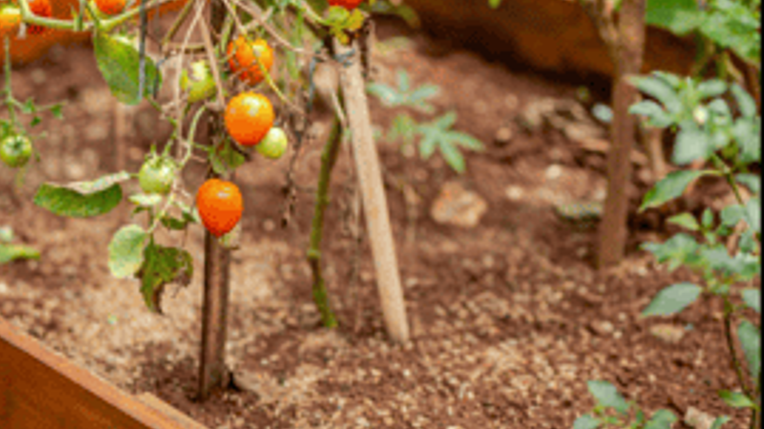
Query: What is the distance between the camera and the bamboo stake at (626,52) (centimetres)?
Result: 131.7 centimetres.
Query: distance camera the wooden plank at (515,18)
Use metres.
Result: 1.716 metres.
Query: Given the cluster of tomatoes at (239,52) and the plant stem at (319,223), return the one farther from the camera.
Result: The plant stem.
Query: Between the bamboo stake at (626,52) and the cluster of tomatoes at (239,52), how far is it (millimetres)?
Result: 408 millimetres.
